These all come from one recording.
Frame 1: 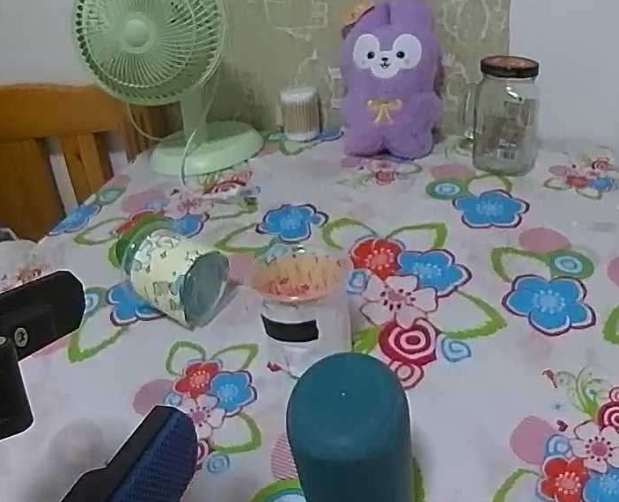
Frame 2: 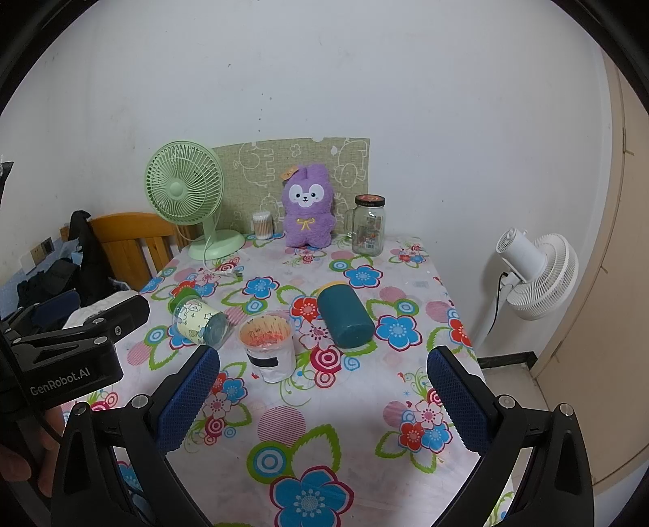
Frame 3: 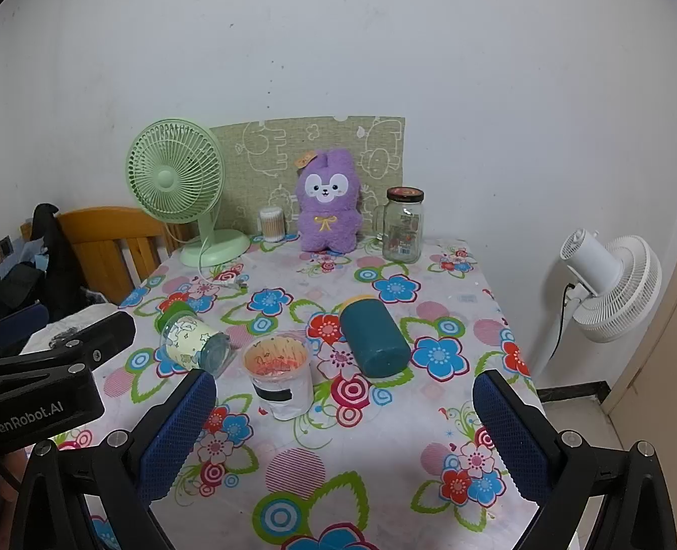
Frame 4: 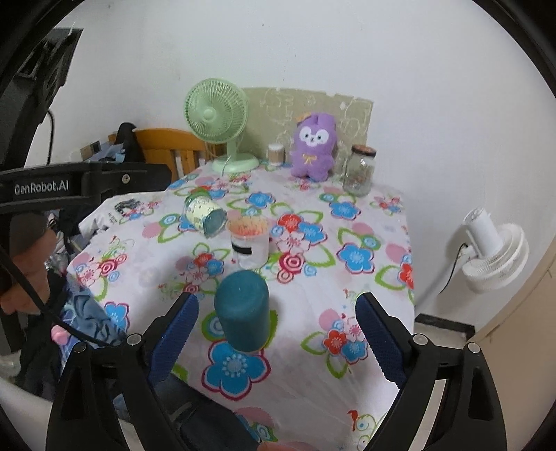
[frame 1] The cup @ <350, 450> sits 0.21 metres from the camera.
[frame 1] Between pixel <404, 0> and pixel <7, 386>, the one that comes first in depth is pixel <7, 386>.
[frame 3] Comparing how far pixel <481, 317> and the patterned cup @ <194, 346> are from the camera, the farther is pixel <481, 317>.
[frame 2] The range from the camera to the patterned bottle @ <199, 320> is 0.33 metres.
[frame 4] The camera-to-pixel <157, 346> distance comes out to 0.06 metres.
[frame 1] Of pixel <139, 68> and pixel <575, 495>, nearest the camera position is pixel <575, 495>.
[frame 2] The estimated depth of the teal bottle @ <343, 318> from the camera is 0.35 metres.
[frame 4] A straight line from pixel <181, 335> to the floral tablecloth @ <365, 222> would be 0.49 metres long.
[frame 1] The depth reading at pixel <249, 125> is 0.83 metres.
